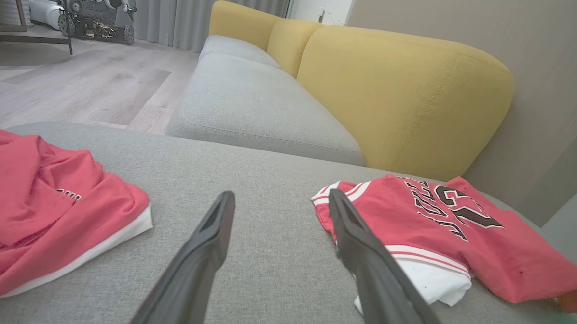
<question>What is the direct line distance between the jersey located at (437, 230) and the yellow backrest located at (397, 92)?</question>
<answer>It comes to 21 inches.</answer>
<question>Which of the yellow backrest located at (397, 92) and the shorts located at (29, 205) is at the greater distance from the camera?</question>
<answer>The yellow backrest.</answer>
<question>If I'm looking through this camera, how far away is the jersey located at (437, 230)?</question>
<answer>11 inches from the camera.</answer>
